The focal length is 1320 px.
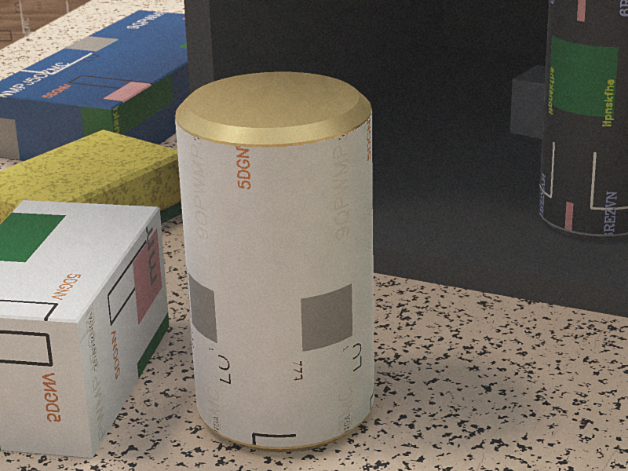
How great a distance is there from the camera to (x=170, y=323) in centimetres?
55.7

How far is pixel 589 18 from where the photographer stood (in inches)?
21.54

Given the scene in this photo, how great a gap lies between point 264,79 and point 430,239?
16.2 cm

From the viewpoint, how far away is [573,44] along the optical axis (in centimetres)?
55.6

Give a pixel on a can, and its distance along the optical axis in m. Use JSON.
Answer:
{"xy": [279, 257], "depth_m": 0.431}

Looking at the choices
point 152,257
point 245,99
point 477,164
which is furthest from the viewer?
point 477,164

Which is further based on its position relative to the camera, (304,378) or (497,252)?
(497,252)

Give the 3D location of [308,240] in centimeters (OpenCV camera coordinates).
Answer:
(-0.2, 0.2, 43.0)

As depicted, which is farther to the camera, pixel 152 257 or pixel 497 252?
pixel 497 252

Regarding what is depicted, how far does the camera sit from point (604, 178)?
573mm

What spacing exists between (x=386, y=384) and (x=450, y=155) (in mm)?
211

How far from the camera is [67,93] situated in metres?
0.72

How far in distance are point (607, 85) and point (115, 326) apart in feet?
0.76

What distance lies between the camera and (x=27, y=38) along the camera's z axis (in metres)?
0.96

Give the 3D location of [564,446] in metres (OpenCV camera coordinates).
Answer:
(0.089, 0.075, 0.466)

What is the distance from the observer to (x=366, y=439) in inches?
18.63

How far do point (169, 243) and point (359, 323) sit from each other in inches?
7.61

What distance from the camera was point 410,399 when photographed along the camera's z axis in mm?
497
